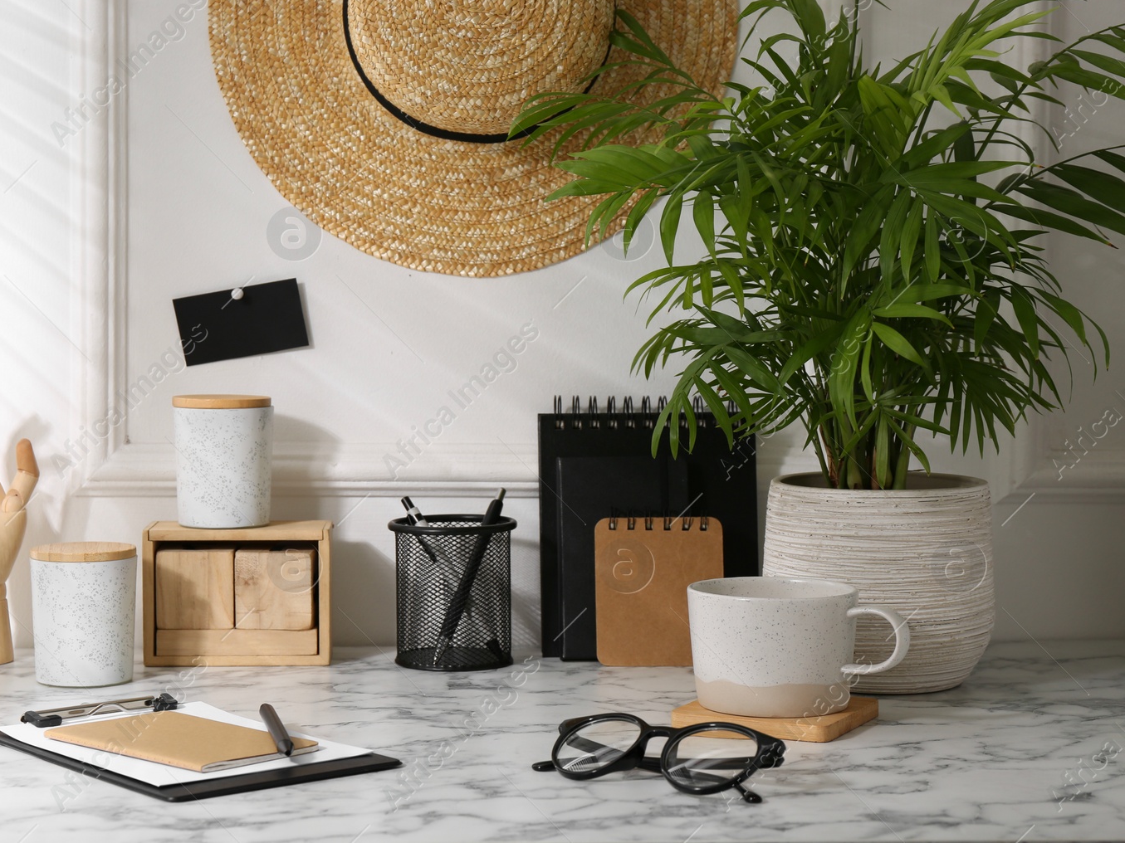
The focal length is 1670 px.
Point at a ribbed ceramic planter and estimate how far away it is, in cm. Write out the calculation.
Position in the image: (896, 566)
Edge pixels: (776, 478), (989, 637)
Apparent size = sqrt((989 - 776)^2 + (637 - 478)^2) = 266 px
Real size ≈ 17.1 cm
Distance = focal length * real size / apparent size = 1670 * 17.1 / 266 = 107.4 cm
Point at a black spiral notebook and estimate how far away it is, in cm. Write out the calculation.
Position in the image: (627, 484)
Edge pixels: (540, 567), (723, 431)
Apparent size = sqrt((723 - 540)^2 + (567 - 431)^2) = 228 px
Real size ≈ 17.0 cm
Distance = focal length * real size / apparent size = 1670 * 17.0 / 228 = 124.5 cm
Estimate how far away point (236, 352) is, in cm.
129.3
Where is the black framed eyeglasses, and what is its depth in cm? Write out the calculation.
Position in the image: (675, 757)
Edge pixels: (553, 747), (781, 760)
Apparent size = sqrt((781 - 553)^2 + (760 - 747)^2) = 228 px
Real size ≈ 12.8 cm
Distance = focal length * real size / apparent size = 1670 * 12.8 / 228 = 93.8 cm
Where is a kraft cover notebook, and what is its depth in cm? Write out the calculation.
Position in the image: (178, 740)
Edge pixels: (48, 732), (316, 747)
Apparent size = sqrt((316 - 48)^2 + (747 - 732)^2) = 268 px
Real size ≈ 15.4 cm
Distance = focal length * real size / apparent size = 1670 * 15.4 / 268 = 96.0 cm
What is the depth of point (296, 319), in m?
1.29
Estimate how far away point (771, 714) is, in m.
1.00
